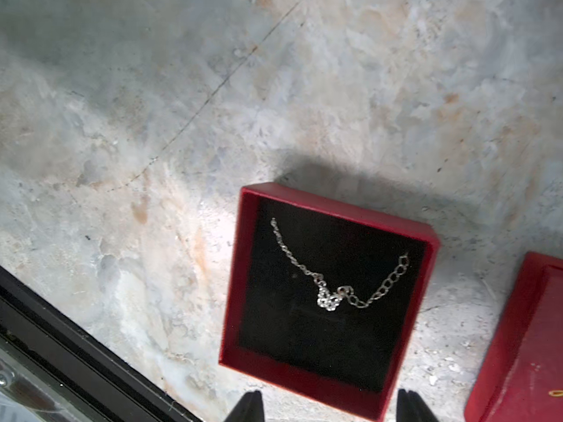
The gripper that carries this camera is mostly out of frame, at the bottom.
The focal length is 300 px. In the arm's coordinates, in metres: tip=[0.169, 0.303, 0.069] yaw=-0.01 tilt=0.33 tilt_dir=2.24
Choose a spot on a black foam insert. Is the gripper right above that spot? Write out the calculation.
Black foam insert: at (341, 343)
Going straight down, the gripper lands at: (351, 320)
Error right in the picture: about -0.005 m
Error up in the picture: about -0.013 m
Picture right, in the arm's axes = (cos(yaw), sin(yaw)) = (cos(-0.01), sin(-0.01)) = (1.000, -0.010)
Picture up, in the arm's axes = (-sin(yaw), cos(yaw)) = (0.010, 1.000)
Move = error right * picture right + error up * picture up = -0.005 * (1.000, -0.010) + (-0.013) * (0.010, 1.000) = (-0.005, -0.013) m
New position = tip + move = (0.169, 0.303) + (-0.005, -0.013) = (0.164, 0.290) m
Length of the move = sqrt((-0.005)^2 + (-0.013)^2) = 0.014 m
Lined up (within 0.02 m)? 0.014 < 0.02, so yes
